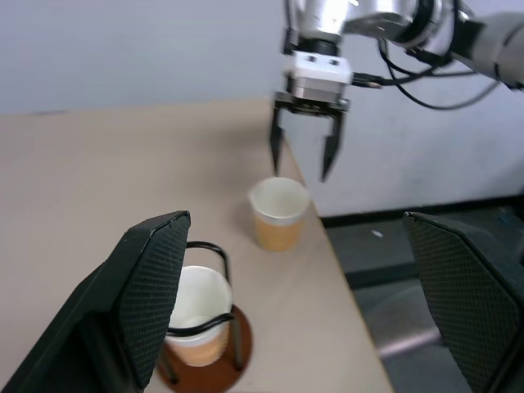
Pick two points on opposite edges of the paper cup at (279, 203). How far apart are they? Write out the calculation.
Real size ≈ 9.8 cm
Edges: (274, 177), (289, 248)
Size in the image = sqrt((289 - 274)^2 + (248 - 177)^2) = 73 px
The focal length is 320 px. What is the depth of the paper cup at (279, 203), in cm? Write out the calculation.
Depth = focal length * real size / size in the image = 320 * 9.8 / 73 = 43.0 cm
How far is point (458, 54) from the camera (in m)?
0.356
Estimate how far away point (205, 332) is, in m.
0.259
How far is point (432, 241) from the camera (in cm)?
8.8
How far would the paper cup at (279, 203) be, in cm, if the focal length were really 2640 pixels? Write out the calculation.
Depth = focal length * real size / size in the image = 2640 * 9.8 / 73 = 354.4 cm
